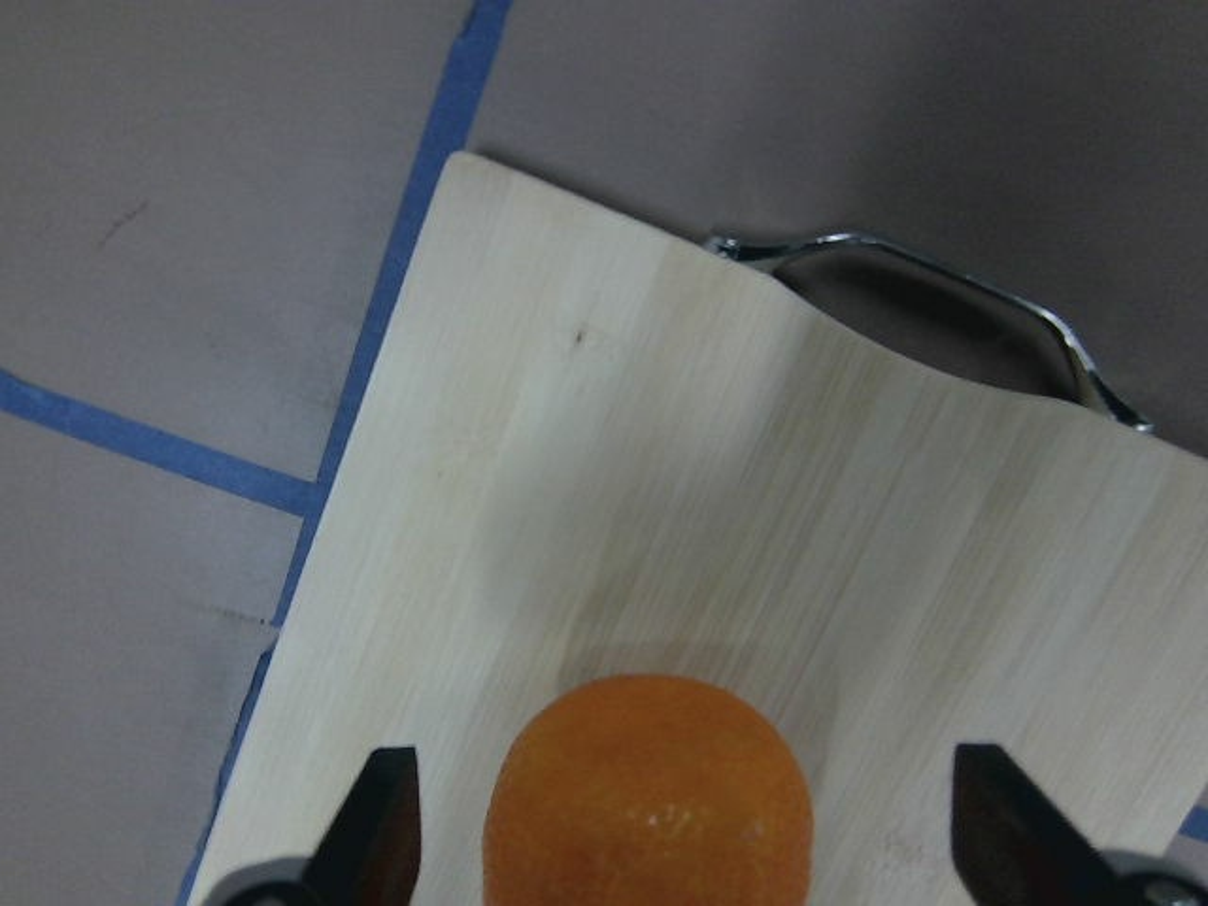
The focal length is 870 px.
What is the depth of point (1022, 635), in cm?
20.1
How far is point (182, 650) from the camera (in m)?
0.22
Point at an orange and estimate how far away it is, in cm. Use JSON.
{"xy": [648, 791], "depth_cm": 16.1}
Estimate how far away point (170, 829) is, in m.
0.23
